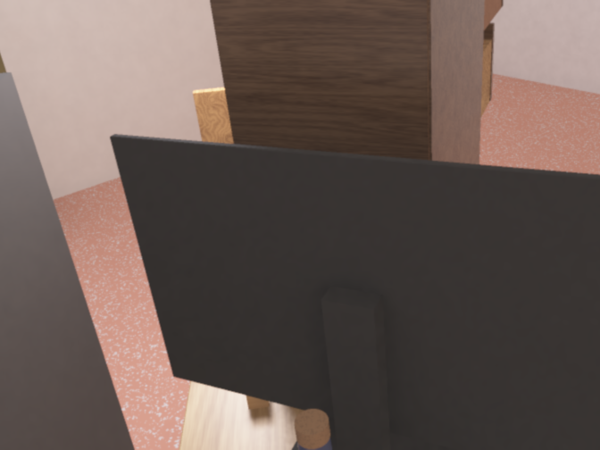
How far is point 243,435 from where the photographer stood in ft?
2.786

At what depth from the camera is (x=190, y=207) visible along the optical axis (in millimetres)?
674

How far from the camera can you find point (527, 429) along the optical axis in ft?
2.032

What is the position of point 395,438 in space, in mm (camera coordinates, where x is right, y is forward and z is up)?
(122, 800, -273)

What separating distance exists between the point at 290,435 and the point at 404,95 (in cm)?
47.1

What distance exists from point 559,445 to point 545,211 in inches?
10.24

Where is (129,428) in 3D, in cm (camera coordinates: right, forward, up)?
(-46.8, 176.7, -56.0)

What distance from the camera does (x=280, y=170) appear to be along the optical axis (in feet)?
1.966

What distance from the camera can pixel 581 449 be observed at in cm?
60.2

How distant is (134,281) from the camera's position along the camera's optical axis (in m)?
2.441

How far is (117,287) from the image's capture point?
241.5 centimetres

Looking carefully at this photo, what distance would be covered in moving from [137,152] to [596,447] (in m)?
0.544

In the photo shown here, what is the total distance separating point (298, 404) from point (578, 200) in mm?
415

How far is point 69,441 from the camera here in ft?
3.899

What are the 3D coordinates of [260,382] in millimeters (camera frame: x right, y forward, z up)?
(-48, 762, -189)

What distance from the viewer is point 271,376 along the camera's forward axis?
74.8cm

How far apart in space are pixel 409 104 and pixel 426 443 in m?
0.426
